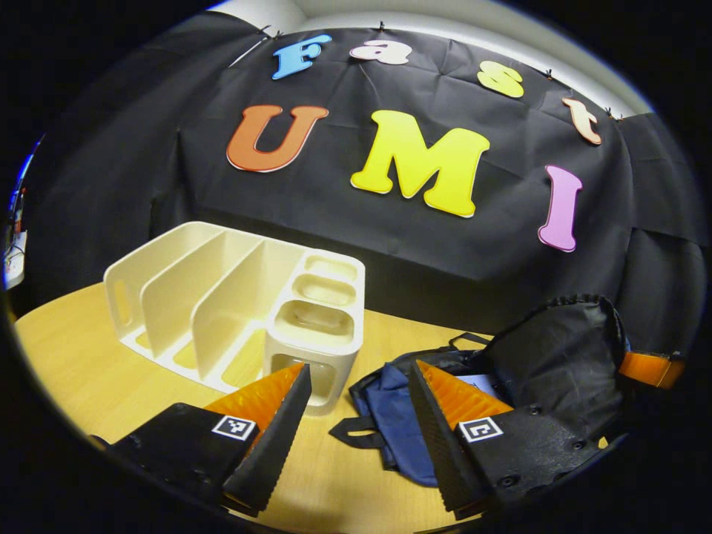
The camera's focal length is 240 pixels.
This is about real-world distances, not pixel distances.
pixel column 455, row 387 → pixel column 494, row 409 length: 2.8 centimetres
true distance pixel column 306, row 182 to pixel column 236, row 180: 17.3 centimetres
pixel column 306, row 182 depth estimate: 44.4 centimetres
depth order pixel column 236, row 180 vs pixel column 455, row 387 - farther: Pixel column 236, row 180
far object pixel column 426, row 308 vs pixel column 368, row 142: Pixel column 426, row 308
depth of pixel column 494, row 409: 7.0 centimetres
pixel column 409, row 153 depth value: 41.7 centimetres
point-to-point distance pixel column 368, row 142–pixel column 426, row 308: 42.0 centimetres
